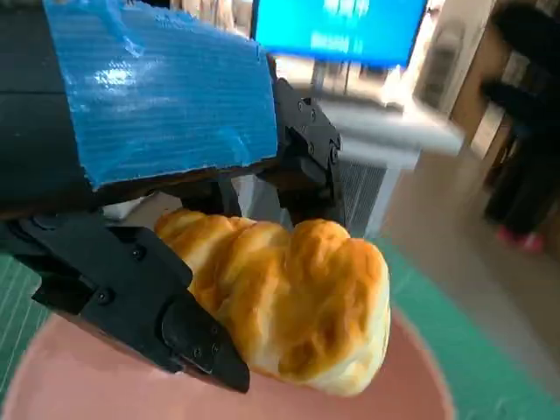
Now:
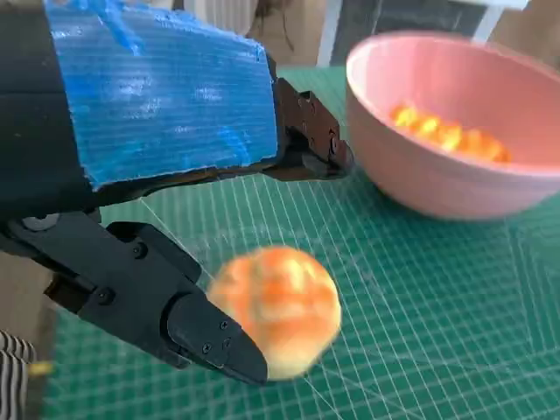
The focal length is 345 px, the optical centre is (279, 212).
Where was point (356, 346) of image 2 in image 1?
out of view
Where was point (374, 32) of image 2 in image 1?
hidden
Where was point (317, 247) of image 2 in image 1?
out of view
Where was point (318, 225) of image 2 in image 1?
out of view
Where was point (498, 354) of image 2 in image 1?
out of view
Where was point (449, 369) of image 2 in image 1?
out of view
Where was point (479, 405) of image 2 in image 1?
out of view
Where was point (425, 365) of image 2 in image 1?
out of view
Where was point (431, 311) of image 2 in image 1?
out of view
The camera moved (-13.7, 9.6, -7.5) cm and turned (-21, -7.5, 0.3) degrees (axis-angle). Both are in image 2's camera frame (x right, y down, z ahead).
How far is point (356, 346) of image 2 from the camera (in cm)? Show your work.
Same point in image 1: out of view, so can't triangulate
Depth by eye ≈ 21.5 cm
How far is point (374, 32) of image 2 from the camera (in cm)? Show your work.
Same point in image 1: hidden, so can't triangulate
Depth by eye ≈ 115.3 cm
